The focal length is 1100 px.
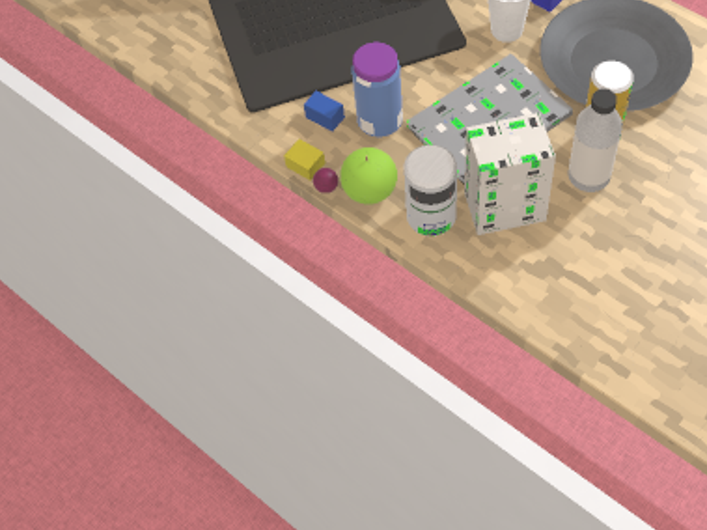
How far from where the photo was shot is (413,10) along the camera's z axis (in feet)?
5.351

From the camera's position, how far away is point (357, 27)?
5.323 feet

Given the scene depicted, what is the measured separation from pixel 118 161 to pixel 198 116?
0.535 meters

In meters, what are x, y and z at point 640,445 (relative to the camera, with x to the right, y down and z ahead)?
(0.515, 0.322, 1.983)

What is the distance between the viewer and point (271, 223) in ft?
7.449

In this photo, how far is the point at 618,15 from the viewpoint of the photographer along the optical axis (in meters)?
1.598

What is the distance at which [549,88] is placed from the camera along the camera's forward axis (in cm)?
153.9

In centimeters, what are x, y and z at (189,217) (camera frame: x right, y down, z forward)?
(-15.2, -4.4, 101.5)

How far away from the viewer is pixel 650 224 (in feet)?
4.705

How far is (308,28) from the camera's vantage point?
1627 millimetres

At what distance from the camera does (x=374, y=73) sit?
1.418 m

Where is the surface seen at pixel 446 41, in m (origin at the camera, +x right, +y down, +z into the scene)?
(0.137, -0.327, 1.596)

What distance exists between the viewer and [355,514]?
4.889 feet
